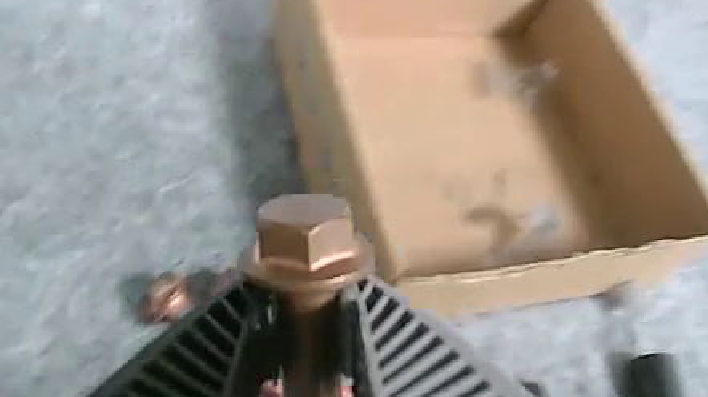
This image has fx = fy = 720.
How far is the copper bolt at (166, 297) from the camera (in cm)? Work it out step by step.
Real size ≈ 1.6 cm
Endpoints: (144, 300), (189, 294)
Size in pixels = √((189 - 144)² + (300 - 294)²) = 45 px
Distance = focal length · real size / size in pixels = 720 · 1.6 / 45 = 25.6 cm
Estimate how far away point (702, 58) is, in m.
0.456
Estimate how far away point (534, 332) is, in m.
0.300
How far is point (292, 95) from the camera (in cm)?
32.8
